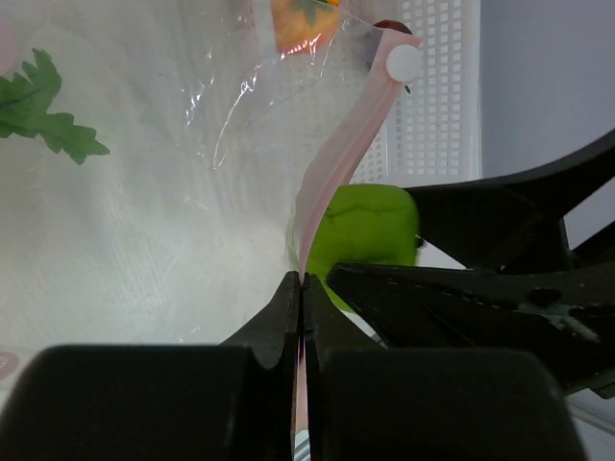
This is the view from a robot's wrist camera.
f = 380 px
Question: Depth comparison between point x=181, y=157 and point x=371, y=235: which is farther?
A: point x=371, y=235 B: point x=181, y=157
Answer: B

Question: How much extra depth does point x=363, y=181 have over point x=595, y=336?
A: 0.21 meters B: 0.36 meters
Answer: B

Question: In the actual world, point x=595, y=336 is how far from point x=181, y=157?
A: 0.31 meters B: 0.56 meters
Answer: A

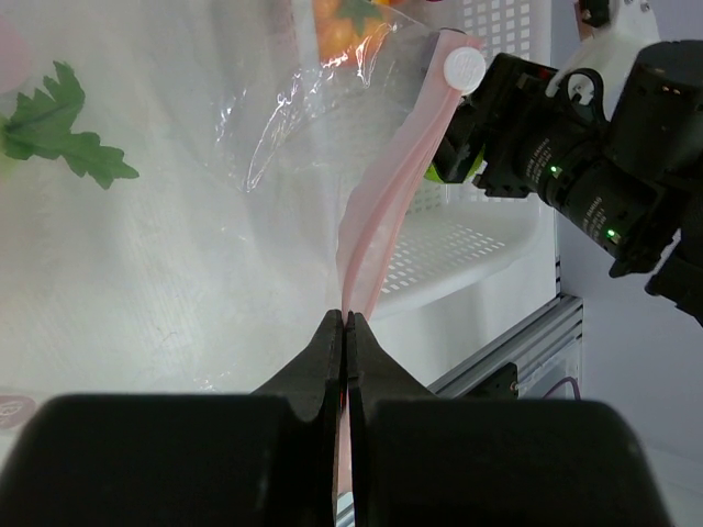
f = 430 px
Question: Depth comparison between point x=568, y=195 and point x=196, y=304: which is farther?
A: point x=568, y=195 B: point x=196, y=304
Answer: B

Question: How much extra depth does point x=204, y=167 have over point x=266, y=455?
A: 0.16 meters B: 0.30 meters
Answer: B

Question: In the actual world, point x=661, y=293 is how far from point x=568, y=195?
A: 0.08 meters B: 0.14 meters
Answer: A

